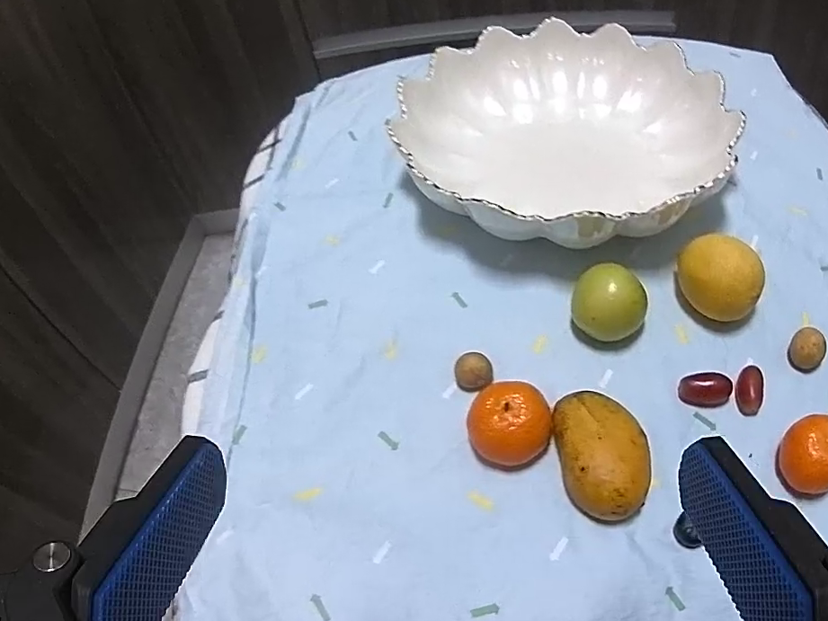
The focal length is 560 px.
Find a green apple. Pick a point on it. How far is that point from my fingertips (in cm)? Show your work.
Where the fingertips would meet: pixel (452, 429), depth ≈ 13.1 cm
Green apple: pixel (610, 299), depth ≈ 32.3 cm
Ahead = object depth − fingertip depth = 32.3 − 13.1 = 19.2 cm
Right of the fingertips ≈ 9.5 cm
Down from the fingertips ≈ -2.6 cm
Total distance = √(ahead² + right² + down²) = √(19.2² + 9.5² + (-2.6)²) = 21.6 cm
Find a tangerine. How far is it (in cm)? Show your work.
Location: (511, 421)
Opposite edges: (509, 381), (509, 467)
Apparent size = 467 − 381 = 86 px
True size ≈ 4.8 cm
Distance from the camera = focal length × true size ÷ apparent size = 560 × 4.8 ÷ 86 = 31.3 cm
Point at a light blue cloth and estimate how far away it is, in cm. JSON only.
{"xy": [386, 579], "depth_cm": 26.7}
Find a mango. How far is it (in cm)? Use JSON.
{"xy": [600, 441], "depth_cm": 27.1}
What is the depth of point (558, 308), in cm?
37.1
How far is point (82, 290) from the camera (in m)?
0.757
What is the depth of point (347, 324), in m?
0.381
